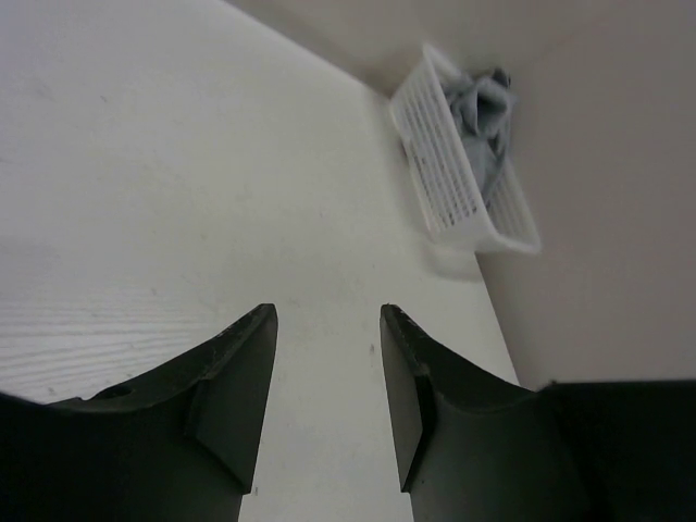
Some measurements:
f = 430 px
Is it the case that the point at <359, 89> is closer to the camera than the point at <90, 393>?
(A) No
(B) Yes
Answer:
(A) No
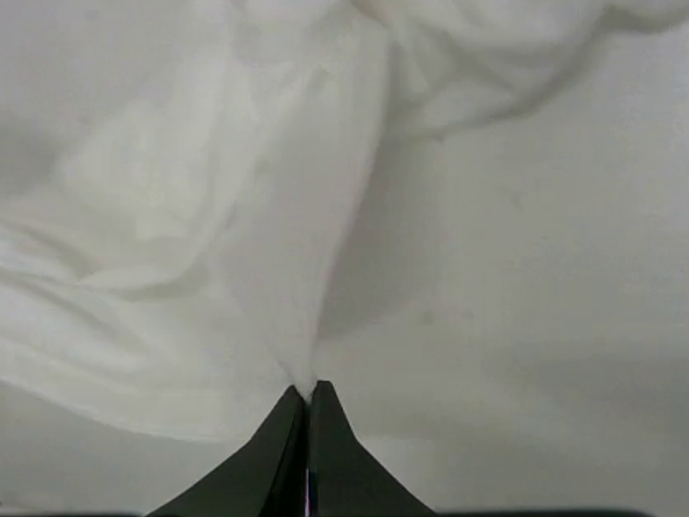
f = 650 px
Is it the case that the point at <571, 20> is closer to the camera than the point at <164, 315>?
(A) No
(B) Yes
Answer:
(B) Yes
